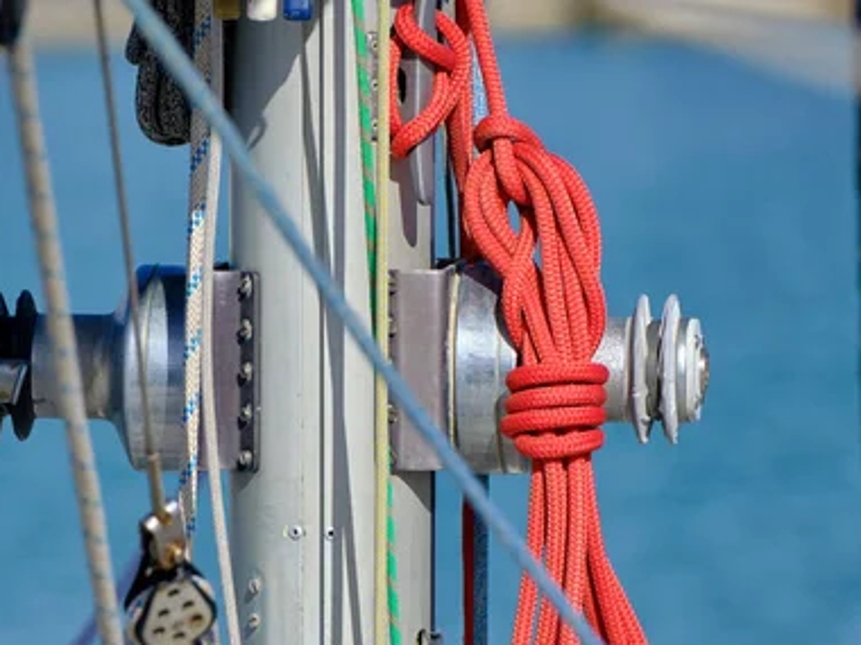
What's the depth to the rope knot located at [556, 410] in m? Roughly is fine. about 2.1 m
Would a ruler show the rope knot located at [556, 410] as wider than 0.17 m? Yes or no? no
